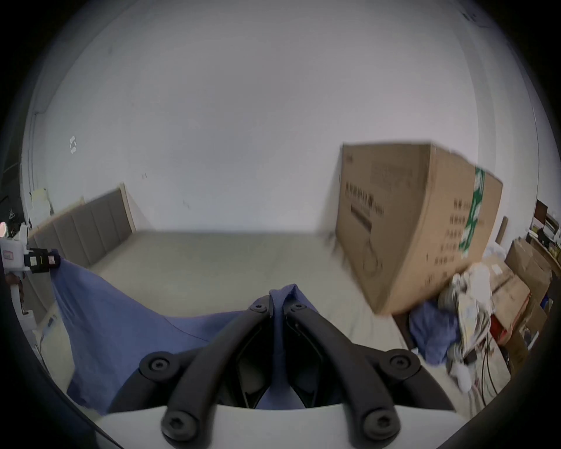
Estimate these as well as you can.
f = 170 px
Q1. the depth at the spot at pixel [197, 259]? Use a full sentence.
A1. The spot at pixel [197, 259] sits 70 cm from the camera.

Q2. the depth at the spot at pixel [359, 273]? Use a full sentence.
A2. The spot at pixel [359, 273] sits 59 cm from the camera.

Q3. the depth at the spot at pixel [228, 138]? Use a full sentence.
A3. The spot at pixel [228, 138] sits 78 cm from the camera.

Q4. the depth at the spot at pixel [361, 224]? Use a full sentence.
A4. The spot at pixel [361, 224] sits 60 cm from the camera.

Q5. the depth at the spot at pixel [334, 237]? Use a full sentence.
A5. The spot at pixel [334, 237] sits 90 cm from the camera.

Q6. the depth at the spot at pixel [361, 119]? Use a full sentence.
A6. The spot at pixel [361, 119] sits 71 cm from the camera.

